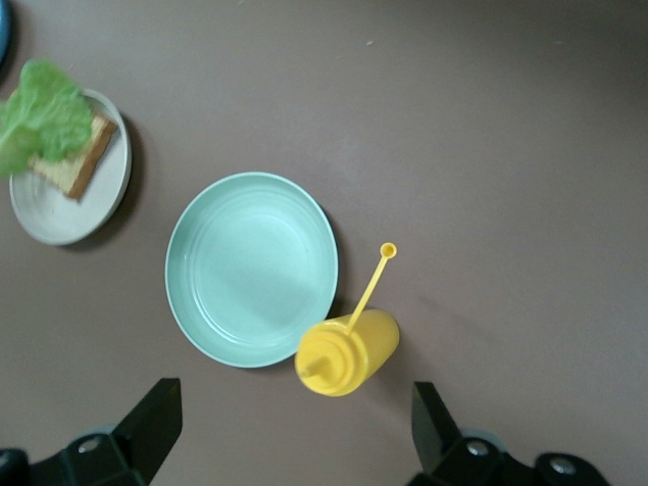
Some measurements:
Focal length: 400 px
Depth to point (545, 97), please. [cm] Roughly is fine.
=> ~35 cm.
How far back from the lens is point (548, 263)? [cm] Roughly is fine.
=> ~34 cm.
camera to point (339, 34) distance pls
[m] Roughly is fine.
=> ~0.43 m.
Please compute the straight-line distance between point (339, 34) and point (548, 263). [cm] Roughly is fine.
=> ~31 cm.
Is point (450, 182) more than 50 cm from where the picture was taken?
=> No.
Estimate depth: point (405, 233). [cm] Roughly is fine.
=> ~38 cm.
